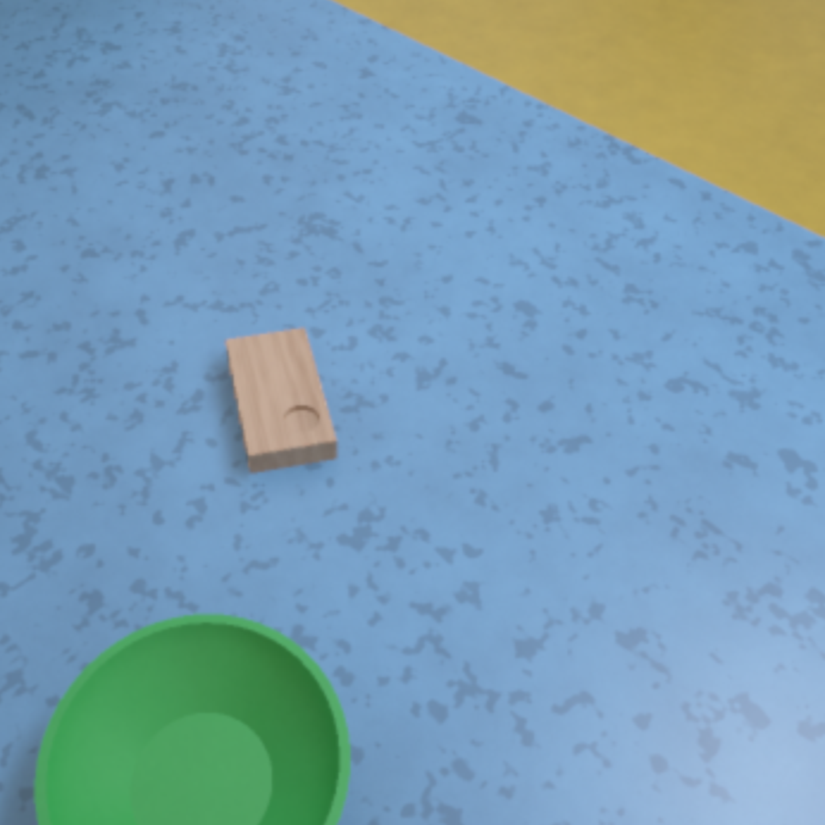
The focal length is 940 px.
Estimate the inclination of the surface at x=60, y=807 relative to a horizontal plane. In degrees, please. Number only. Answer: 53
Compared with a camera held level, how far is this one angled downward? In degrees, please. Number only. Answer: 49
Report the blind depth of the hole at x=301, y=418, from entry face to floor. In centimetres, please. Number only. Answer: 0.4
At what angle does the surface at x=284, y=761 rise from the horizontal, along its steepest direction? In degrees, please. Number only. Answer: 39
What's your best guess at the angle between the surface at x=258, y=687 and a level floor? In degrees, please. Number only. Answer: 42
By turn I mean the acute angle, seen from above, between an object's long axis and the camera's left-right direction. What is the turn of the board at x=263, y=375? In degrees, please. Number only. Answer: 74
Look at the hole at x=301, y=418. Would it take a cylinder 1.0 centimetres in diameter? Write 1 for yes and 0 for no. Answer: 1
